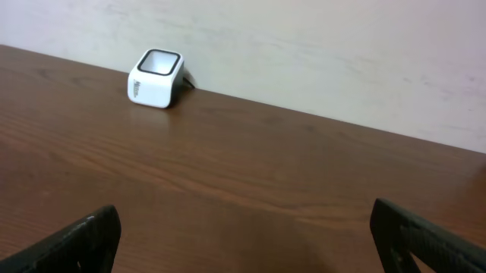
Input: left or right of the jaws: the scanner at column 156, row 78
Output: left
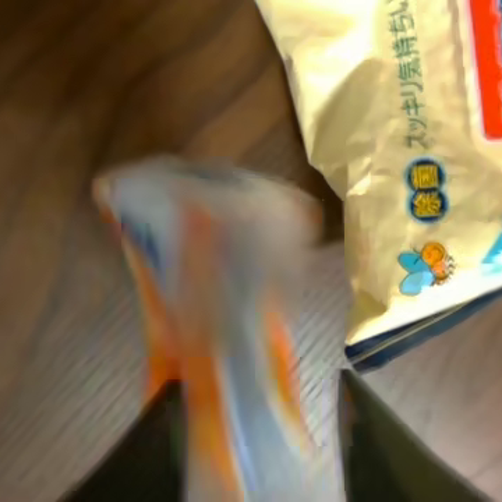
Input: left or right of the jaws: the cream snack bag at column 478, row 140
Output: right
